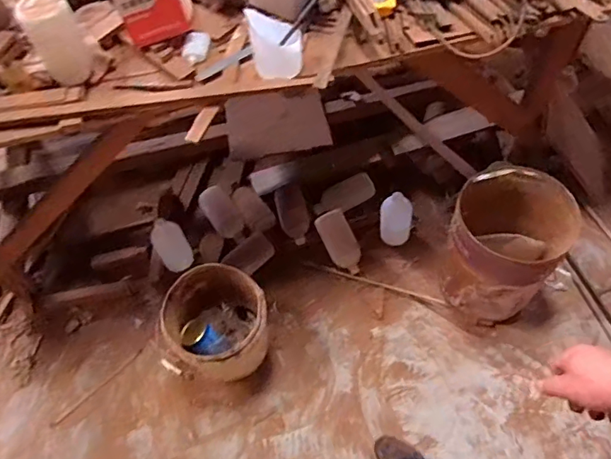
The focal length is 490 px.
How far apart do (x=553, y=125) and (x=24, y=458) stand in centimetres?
176.5

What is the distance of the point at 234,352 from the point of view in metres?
1.179

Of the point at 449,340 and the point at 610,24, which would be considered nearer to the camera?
the point at 449,340

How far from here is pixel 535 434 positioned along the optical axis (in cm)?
124.9

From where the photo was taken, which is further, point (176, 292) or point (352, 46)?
point (176, 292)

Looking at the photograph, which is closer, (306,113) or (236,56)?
(236,56)

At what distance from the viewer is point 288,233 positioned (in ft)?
5.120

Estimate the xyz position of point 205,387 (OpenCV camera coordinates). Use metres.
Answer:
(-0.277, 0.438, 1.362)

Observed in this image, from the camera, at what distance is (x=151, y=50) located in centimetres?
103.9

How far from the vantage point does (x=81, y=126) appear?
3.126 feet

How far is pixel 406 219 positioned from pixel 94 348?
1.002 meters

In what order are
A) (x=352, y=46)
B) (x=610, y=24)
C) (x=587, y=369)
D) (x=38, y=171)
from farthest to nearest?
(x=610, y=24)
(x=38, y=171)
(x=352, y=46)
(x=587, y=369)

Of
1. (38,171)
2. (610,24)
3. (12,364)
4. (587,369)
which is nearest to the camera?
(587,369)

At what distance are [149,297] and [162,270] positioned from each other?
9.1cm

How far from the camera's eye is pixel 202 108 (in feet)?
3.223

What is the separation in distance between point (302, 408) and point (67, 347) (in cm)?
74.9

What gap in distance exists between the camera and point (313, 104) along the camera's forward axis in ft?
5.417

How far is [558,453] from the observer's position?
1218 millimetres

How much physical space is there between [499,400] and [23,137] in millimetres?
1275

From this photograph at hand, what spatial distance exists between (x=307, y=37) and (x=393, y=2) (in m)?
0.199

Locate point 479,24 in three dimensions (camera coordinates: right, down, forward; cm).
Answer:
(36.0, -42.2, 101.0)

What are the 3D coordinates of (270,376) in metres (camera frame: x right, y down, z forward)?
(-0.098, 0.417, 1.394)

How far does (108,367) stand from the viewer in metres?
1.422
